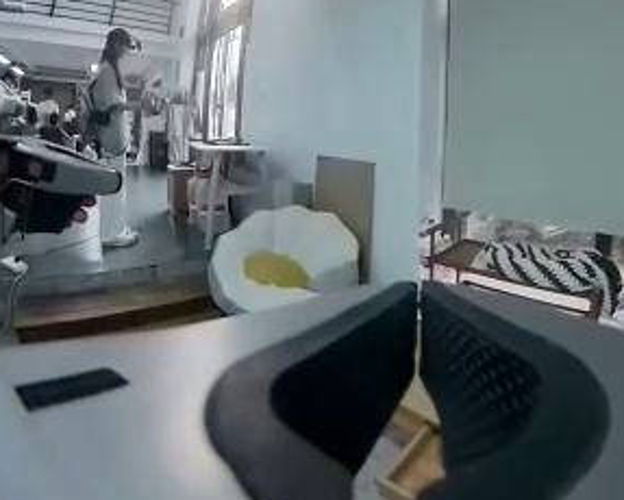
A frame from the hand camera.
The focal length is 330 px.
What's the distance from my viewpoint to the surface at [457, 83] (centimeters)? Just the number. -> 152.5
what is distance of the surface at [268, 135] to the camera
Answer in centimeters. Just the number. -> 306.2
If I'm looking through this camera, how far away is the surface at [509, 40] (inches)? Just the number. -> 46.7
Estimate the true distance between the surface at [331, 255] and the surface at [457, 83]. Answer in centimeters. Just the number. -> 129.0
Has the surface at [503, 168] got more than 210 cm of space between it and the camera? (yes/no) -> No
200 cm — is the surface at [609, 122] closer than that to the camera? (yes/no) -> Yes
